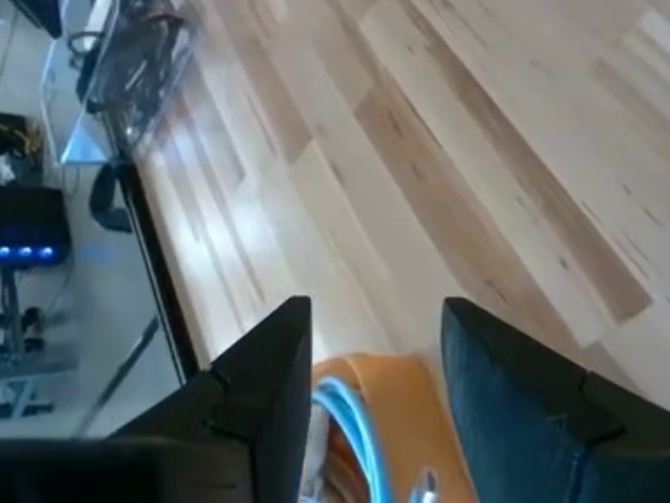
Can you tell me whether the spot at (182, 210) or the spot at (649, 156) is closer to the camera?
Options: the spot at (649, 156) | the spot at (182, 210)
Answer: the spot at (649, 156)
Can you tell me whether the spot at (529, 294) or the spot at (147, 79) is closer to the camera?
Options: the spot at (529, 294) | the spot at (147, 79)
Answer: the spot at (529, 294)
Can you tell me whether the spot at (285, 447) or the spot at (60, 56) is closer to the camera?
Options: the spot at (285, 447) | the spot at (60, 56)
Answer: the spot at (285, 447)
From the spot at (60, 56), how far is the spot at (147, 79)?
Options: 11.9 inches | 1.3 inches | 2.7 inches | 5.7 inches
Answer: 5.7 inches
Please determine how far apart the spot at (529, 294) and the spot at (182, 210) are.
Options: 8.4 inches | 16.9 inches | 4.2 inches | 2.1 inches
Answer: 16.9 inches
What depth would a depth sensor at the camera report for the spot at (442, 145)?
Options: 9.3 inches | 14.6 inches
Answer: 14.6 inches
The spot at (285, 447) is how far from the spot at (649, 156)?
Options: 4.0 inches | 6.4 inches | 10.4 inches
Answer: 10.4 inches
